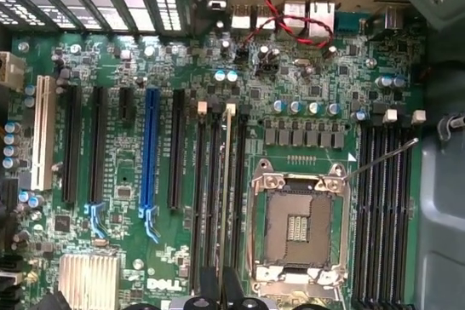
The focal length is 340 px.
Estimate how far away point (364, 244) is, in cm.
25.2
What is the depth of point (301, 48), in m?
0.26
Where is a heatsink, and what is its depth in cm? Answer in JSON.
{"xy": [87, 276], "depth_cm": 25.5}
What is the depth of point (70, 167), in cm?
25.4
